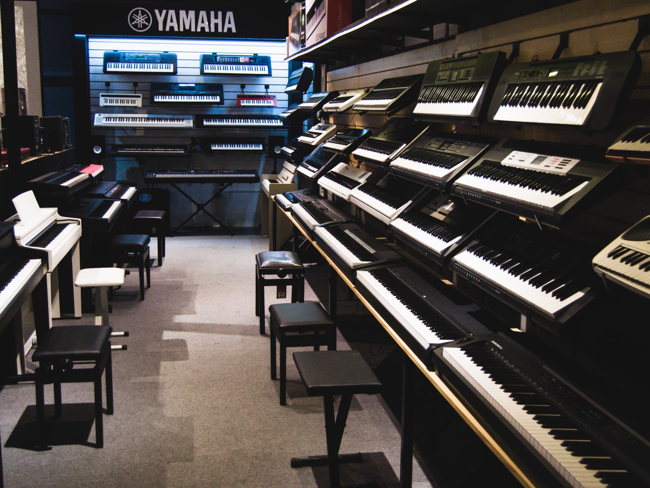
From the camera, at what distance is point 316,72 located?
22.3 feet

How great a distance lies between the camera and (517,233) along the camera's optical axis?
2.24 m

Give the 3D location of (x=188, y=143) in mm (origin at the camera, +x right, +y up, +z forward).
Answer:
(-1902, 1388, 8029)

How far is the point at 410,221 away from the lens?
2.93 m

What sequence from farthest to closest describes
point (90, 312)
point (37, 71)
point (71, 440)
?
point (37, 71) → point (90, 312) → point (71, 440)

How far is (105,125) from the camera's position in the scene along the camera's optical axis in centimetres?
752

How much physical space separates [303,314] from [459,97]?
147 cm

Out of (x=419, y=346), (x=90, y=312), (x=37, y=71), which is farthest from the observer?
(x=37, y=71)

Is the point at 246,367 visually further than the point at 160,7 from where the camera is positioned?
No

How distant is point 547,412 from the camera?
5.19 ft

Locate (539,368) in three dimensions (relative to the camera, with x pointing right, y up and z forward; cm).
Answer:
(67, -39, 183)

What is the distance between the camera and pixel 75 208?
4.99 m

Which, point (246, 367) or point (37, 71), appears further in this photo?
point (37, 71)

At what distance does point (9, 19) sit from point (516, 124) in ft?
10.3

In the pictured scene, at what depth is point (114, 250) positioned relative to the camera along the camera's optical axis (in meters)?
5.10

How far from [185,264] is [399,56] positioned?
3.42m

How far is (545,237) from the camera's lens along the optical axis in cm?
210

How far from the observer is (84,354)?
8.98ft

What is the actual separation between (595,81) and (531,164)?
36 cm

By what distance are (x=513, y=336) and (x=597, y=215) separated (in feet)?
1.82

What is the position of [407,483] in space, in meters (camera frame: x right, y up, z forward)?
(0.33, -0.97, 2.35)

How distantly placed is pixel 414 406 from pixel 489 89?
135cm
